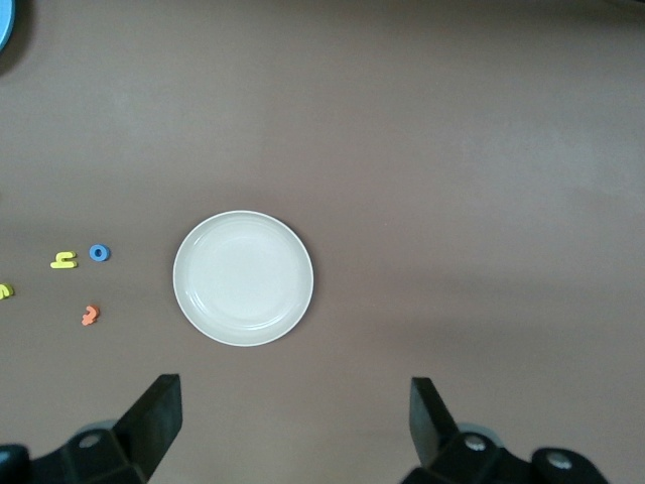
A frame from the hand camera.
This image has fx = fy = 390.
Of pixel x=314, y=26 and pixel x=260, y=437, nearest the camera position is pixel x=314, y=26.
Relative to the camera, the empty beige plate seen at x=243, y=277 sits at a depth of 57.1 centimeters.
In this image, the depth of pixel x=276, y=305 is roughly 57.8 centimeters.
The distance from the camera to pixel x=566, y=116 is 54.5 centimeters.
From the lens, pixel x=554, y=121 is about 54.6 centimeters away.
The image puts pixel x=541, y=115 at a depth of 54.4 centimeters.
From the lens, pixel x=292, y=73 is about 53.1 centimeters away.
